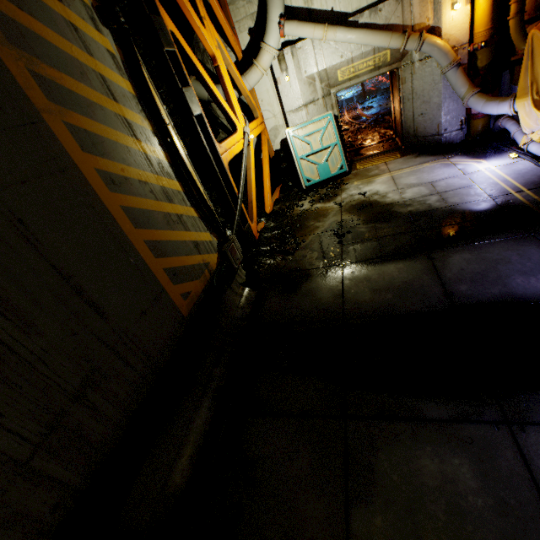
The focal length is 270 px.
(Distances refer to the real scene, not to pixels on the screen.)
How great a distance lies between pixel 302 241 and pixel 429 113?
238 inches

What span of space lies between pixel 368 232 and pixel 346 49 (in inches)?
227

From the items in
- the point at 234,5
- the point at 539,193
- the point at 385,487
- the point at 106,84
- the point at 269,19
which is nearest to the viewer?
the point at 385,487

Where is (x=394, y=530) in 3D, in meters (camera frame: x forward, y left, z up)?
(2.24, -1.03, -2.16)

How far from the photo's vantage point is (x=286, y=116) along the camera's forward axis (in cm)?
895

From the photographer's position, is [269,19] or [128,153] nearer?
[128,153]

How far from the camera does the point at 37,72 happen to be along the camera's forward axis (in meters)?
2.62

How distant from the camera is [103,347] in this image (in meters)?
2.80

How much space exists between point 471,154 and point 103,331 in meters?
9.42

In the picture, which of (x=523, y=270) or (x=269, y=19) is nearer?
(x=523, y=270)

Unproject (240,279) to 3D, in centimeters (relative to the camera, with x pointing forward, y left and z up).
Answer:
(580, 62, -21)

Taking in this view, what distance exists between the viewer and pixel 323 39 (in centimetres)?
750

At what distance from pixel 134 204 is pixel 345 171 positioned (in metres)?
7.65

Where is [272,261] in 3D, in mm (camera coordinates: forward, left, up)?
(6238, -49, 185)

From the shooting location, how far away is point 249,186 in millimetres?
7527

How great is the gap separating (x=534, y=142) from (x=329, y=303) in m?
6.27

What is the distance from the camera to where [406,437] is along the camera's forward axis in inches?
107

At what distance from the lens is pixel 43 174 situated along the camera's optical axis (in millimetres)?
2527

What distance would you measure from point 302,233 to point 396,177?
344 centimetres

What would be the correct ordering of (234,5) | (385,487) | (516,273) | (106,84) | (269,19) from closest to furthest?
(385,487) < (106,84) < (516,273) < (269,19) < (234,5)

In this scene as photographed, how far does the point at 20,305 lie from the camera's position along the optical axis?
2211mm

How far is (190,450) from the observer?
132 inches
